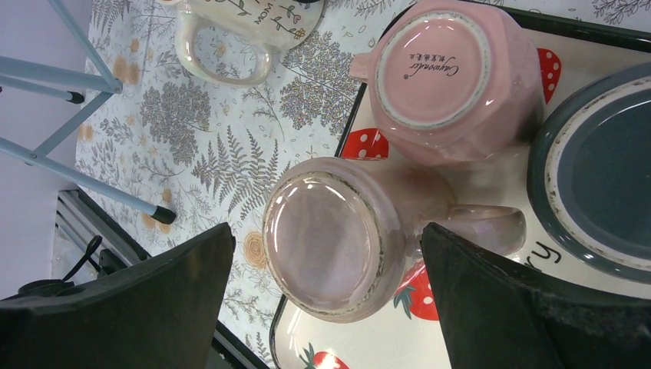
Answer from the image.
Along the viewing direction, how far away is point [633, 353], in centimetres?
Roughly 5.0 cm.
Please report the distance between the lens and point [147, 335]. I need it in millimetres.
Roughly 79 mm.
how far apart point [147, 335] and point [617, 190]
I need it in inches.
Roughly 6.4 in.
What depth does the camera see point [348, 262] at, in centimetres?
Roughly 15.8 cm.
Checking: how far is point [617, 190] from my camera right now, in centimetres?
Roughly 12.4 cm.
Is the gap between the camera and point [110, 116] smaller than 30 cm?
No.
